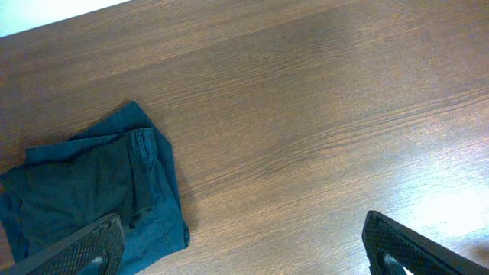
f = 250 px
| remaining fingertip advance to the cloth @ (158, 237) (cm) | 21 |
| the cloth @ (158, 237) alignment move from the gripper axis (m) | left: 0.14, down: 0.25 |
